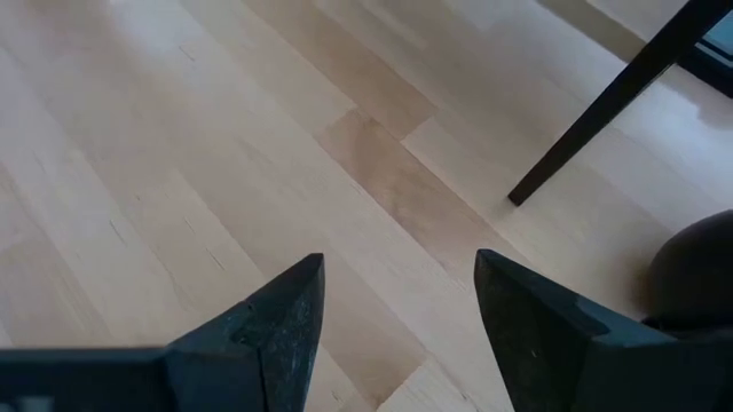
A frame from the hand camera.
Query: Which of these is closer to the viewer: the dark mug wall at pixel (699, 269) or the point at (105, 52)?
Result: the dark mug wall at pixel (699, 269)
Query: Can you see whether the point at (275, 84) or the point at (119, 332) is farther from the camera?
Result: the point at (275, 84)
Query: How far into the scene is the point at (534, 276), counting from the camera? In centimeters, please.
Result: roughly 8.7 centimetres
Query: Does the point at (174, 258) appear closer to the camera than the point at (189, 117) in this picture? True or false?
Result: true
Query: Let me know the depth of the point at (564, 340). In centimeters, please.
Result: roughly 6.6 centimetres
